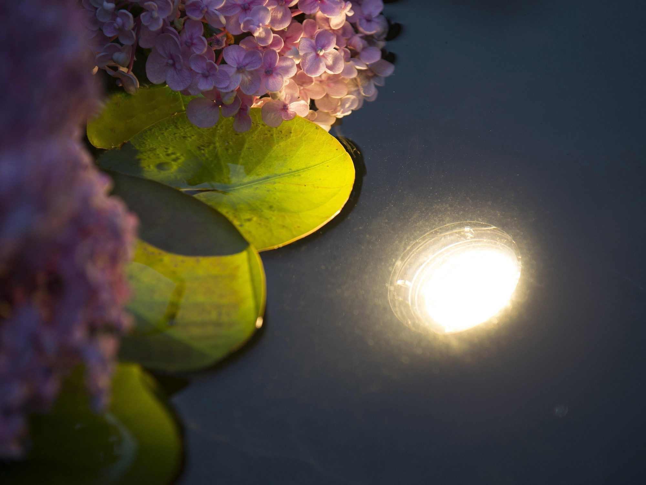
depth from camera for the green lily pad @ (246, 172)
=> 38.5 centimeters
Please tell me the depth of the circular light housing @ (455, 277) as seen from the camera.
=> 36.4 centimeters
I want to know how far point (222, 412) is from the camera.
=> 31.5 centimeters
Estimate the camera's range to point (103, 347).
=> 23.9 centimeters
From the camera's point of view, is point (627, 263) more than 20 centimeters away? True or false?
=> true
